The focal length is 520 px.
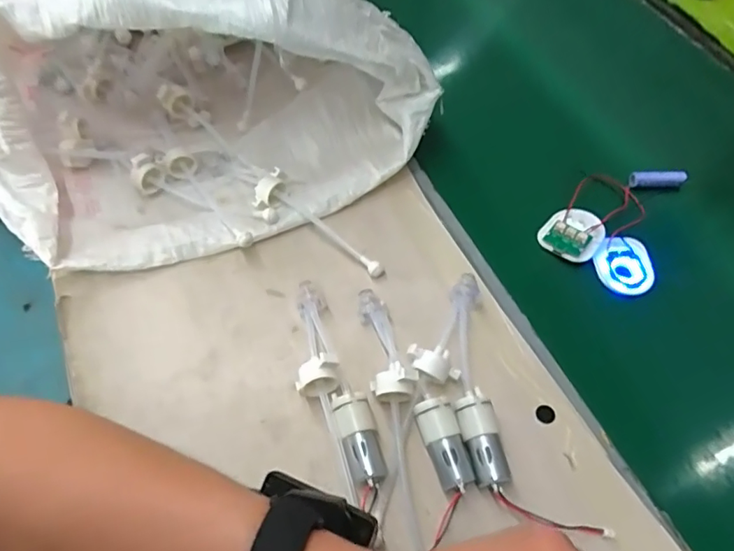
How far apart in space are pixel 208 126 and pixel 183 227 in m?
0.134

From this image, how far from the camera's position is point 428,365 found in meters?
0.379

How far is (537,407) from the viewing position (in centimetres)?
38.4

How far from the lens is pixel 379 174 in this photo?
0.479 meters

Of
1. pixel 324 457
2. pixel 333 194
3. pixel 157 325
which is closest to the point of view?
pixel 324 457

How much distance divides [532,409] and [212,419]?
23.5 cm

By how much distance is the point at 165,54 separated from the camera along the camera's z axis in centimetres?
55.7

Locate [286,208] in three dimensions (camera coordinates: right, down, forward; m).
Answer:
(-0.074, -0.062, 0.482)

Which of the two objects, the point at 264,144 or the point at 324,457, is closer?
the point at 324,457

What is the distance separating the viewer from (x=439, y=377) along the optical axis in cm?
38.2

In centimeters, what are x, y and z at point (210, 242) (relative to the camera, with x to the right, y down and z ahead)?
(-13.8, -2.9, 46.0)

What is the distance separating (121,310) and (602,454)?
0.387 m

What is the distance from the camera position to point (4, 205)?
1.412 feet

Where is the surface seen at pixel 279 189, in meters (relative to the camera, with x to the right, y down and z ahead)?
(-0.079, -0.079, 0.477)

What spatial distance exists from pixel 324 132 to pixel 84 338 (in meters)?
0.300

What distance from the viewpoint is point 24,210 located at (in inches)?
16.88

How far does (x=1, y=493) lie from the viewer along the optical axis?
23.4 centimetres

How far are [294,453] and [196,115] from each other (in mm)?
362

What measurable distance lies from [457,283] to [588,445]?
150 mm

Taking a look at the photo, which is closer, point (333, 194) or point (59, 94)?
point (333, 194)

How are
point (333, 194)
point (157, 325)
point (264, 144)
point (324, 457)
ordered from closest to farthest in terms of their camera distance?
point (324, 457) < point (157, 325) < point (333, 194) < point (264, 144)

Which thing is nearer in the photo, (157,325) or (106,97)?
(157,325)

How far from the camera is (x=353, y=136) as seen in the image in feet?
1.785
